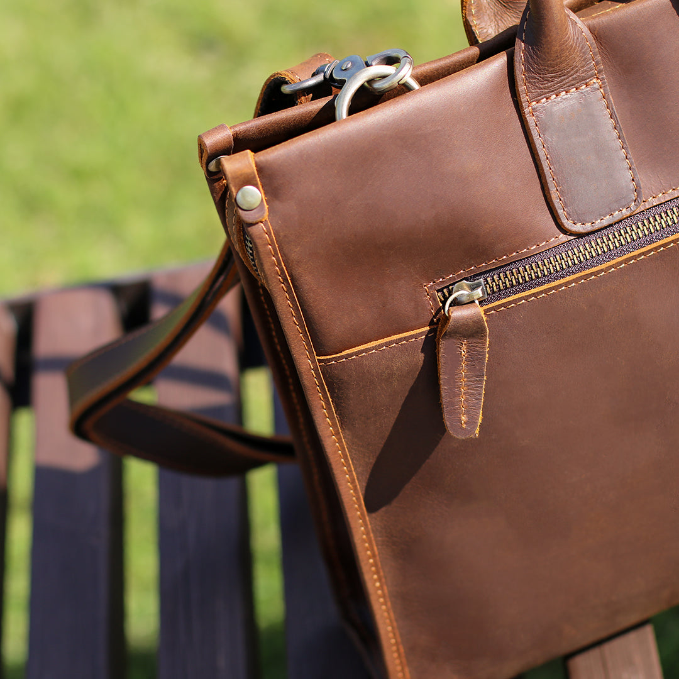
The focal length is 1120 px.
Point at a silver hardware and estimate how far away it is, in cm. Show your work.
Position in the image: (356, 66)
Endpoints: (281, 85), (412, 66)
Apparent size = √((412 − 281)² + (85 − 66)²) = 132 px
True size ≈ 5.4 cm
Depth = focal length × true size ÷ apparent size = 1120 × 5.4 ÷ 132 = 45.8 cm
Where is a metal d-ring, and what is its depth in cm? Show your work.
Position in the image: (362, 82)
Endpoints: (334, 101), (398, 69)
Apparent size = √((398 − 334)² + (101 − 69)²) = 72 px
True size ≈ 2.9 cm
Depth = focal length × true size ÷ apparent size = 1120 × 2.9 ÷ 72 = 45.1 cm
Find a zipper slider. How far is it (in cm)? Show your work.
Position in the image: (463, 358)
Endpoints: (460, 438), (464, 280)
Apparent size = √((464 − 460)² + (438 − 280)²) = 158 px
True size ≈ 6.5 cm
Depth = focal length × true size ÷ apparent size = 1120 × 6.5 ÷ 158 = 46.1 cm
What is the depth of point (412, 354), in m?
0.47
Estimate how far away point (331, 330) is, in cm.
46.2
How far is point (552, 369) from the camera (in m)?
0.48
